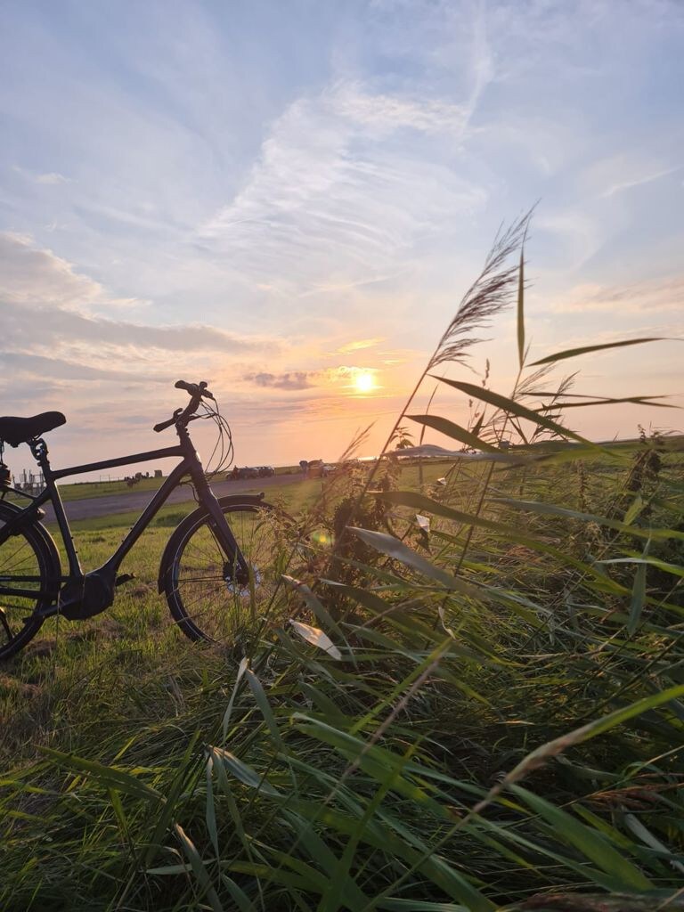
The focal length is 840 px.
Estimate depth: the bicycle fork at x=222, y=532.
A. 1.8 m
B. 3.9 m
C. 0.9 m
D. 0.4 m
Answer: B. 3.9 m
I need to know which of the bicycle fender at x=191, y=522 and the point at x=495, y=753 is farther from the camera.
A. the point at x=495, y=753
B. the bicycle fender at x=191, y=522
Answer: B. the bicycle fender at x=191, y=522
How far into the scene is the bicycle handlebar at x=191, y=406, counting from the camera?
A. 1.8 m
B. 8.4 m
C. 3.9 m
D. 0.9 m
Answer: C. 3.9 m
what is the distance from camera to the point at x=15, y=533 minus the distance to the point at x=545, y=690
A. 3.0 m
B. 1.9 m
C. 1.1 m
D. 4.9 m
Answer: B. 1.9 m
